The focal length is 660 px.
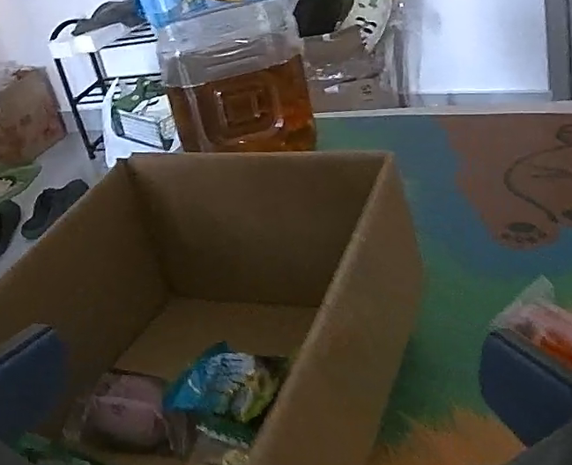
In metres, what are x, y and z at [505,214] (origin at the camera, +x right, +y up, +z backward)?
(0.144, 0.010, -0.416)

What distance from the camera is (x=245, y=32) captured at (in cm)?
45.3

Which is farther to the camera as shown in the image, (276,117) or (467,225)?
(276,117)

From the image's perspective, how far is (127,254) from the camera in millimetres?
362

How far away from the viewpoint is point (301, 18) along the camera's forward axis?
172.3 cm

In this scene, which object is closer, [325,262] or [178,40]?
[325,262]

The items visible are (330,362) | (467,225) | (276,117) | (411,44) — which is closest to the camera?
(330,362)

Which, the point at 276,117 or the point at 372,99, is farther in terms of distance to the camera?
the point at 372,99

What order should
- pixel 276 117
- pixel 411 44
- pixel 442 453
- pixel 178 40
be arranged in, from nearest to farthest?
pixel 442 453
pixel 178 40
pixel 276 117
pixel 411 44

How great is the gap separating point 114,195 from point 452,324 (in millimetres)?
196

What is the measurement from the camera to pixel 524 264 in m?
0.370

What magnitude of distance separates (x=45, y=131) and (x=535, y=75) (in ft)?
6.214

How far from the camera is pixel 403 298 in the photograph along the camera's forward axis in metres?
0.292

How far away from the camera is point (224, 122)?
487 mm

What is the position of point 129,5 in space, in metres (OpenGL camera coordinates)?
(-0.537, 0.772, -2.116)

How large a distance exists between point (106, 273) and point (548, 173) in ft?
1.003

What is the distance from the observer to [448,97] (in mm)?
2039

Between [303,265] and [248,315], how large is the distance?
48 mm

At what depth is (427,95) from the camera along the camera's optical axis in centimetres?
205.9

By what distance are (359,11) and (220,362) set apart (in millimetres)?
1507

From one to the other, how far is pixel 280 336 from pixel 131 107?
5.477 ft

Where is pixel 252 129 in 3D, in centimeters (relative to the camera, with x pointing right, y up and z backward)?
(-2.5, 7.8, -49.2)

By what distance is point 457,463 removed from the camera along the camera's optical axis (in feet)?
0.894
